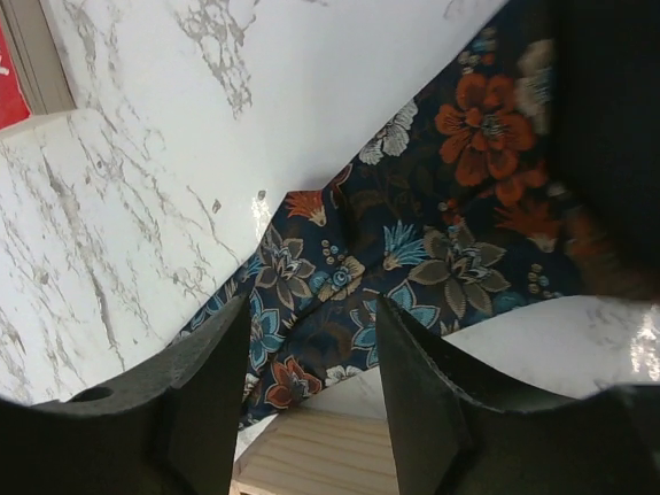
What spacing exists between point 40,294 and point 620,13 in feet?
1.167

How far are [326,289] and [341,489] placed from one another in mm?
74

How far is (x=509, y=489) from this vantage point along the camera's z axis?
0.055m

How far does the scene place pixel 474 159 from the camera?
136 millimetres

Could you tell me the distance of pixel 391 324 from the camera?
118 mm

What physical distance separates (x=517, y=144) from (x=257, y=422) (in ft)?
0.597

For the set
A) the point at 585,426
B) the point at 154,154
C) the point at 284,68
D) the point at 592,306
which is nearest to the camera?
the point at 585,426

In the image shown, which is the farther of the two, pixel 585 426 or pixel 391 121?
pixel 391 121

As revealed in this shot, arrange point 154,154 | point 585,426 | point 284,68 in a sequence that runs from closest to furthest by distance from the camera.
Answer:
point 585,426 → point 284,68 → point 154,154

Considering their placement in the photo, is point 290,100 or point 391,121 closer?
point 391,121

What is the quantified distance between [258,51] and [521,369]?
15.0 cm

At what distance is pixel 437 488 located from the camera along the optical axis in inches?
2.93

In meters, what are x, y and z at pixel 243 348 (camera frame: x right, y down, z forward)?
(-0.026, 0.030, 0.132)

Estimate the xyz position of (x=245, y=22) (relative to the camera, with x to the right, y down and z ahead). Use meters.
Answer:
(-0.032, -0.084, 0.165)

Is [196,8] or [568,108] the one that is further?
[196,8]

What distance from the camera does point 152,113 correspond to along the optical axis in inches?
7.98

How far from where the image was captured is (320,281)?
0.177m

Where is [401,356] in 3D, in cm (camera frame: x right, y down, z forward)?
(1.6, 2.5, 10.4)

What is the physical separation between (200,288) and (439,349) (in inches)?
6.21

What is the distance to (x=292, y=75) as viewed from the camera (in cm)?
16.3

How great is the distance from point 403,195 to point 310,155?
1.63 inches

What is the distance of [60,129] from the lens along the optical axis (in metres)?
0.239

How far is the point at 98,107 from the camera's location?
8.61 inches
